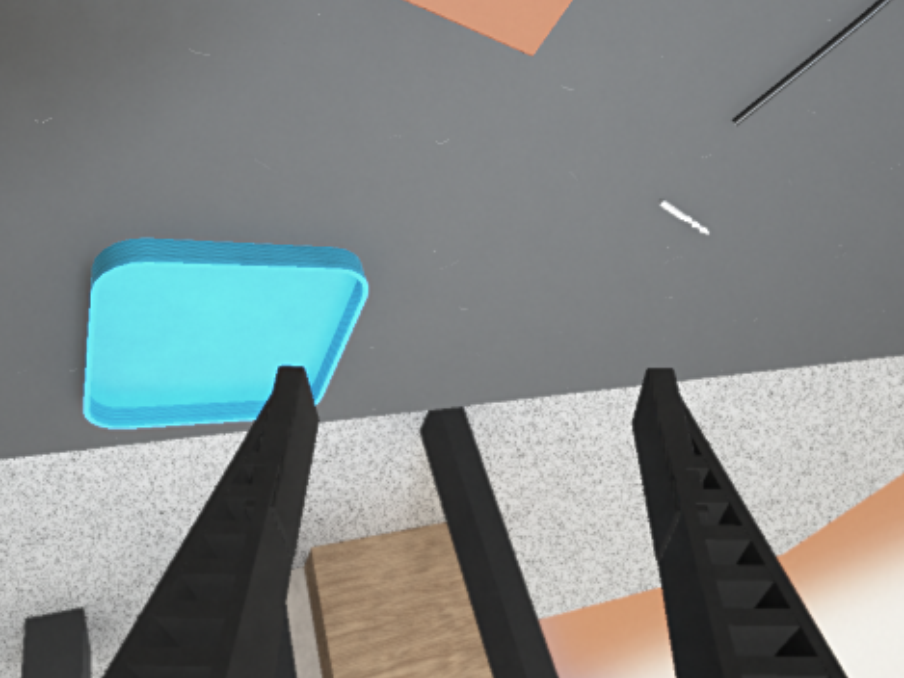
### How far must the arm move sideways so the gripper is aligned with the tray seen at (211, 328)? Use centimetres. Count right as positive.
-15.9

### In this wrist-cam shot, is the drill bit seen at (681, 214) on the left or the right side of the fingers?
right

### what's the side-to-side gap from the fingers to the spot at pixel (573, 318)
Use centimetres. Count right as positive.
8.3

### How far must I push the gripper forward so the fingertips line up with the tray seen at (211, 328)? Use centimetres.
20.0

### How far should the hand move laterally to line up with the spot at pixel (20, 31)? Use centimetres. Use signs: + is right.
-17.7

### How far forward, along the gripper's axis, is the drill bit seen at (681, 214) from the tips of the jaws? Use centimetres.
29.8

### depth from camera for the spot at pixel (573, 318)
Use centimetres.
56.6

### How far forward of the tool tip is the spot at pixel (20, 31), along the tool axis? Use centimetres.
17.7

